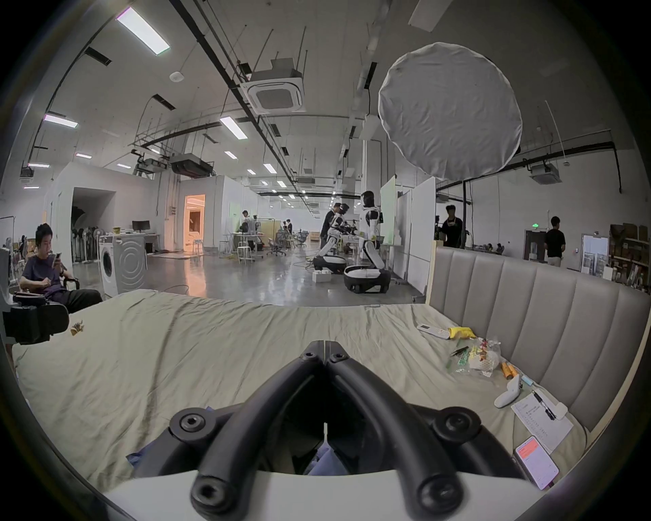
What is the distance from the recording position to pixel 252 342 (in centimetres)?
61.6

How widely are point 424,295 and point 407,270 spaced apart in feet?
3.111

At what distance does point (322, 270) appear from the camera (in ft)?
12.211

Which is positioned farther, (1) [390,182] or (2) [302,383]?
(1) [390,182]

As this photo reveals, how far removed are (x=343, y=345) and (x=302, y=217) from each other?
6867 mm

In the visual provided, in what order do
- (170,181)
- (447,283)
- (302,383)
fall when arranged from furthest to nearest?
(170,181), (447,283), (302,383)

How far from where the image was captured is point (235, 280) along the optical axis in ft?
11.184

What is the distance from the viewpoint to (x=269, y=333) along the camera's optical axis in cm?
68.6

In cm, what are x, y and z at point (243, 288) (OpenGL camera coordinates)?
(-136.7, -45.8, -298.9)

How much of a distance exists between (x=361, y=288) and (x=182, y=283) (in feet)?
10.256

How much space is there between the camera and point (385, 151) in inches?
222.97

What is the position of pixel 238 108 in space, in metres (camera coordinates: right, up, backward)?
(-2.135, 3.747, -3.441)

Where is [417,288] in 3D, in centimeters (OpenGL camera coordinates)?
(148.6, -45.4, -288.8)

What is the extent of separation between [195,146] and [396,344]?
831.2 centimetres

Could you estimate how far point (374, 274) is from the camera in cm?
279.6

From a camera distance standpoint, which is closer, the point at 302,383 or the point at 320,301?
the point at 302,383

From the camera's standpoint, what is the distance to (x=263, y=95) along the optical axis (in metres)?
2.390

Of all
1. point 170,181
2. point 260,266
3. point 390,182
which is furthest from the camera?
point 170,181

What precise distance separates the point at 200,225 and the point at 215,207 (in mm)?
994

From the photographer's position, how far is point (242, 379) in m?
0.425

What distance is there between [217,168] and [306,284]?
6.560 meters

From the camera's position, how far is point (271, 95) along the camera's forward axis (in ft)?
7.945

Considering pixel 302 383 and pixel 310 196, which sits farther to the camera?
pixel 310 196
